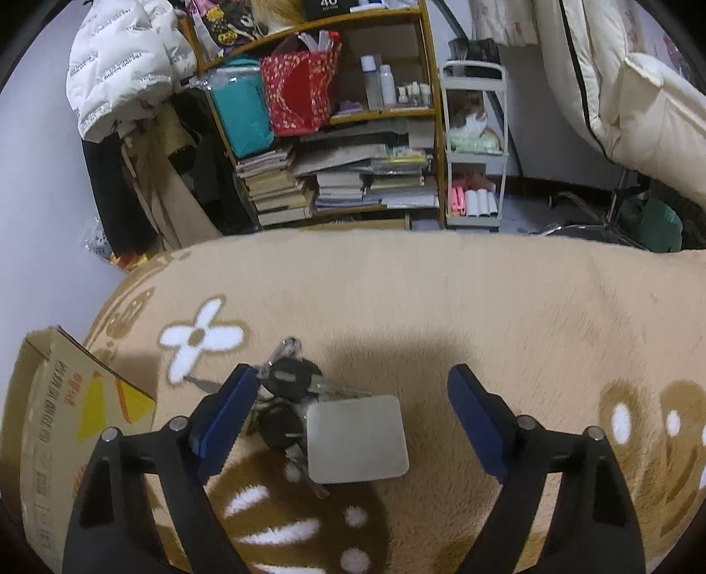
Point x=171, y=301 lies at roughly 10.4 in from the camera.
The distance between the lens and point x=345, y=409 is 5.4 in.
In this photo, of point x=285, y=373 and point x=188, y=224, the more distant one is point x=188, y=224.
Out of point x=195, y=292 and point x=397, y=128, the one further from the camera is point x=397, y=128.
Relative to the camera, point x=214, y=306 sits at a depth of 9.5 in.
